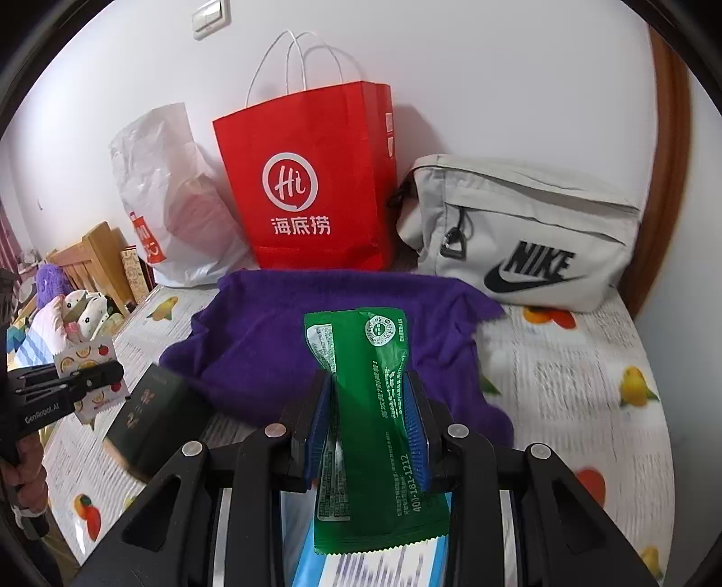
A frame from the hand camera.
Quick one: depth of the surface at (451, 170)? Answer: The surface at (451, 170) lies at roughly 284 millimetres from the camera.
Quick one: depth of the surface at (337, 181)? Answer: The surface at (337, 181) lies at roughly 313 millimetres from the camera.
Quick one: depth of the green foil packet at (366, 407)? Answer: The green foil packet at (366, 407) lies at roughly 107 millimetres from the camera.
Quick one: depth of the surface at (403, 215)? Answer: The surface at (403, 215) lies at roughly 368 millimetres from the camera.
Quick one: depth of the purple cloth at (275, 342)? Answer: The purple cloth at (275, 342) lies at roughly 328 millimetres from the camera.
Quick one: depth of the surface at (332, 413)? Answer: The surface at (332, 413) lies at roughly 107 millimetres from the camera.
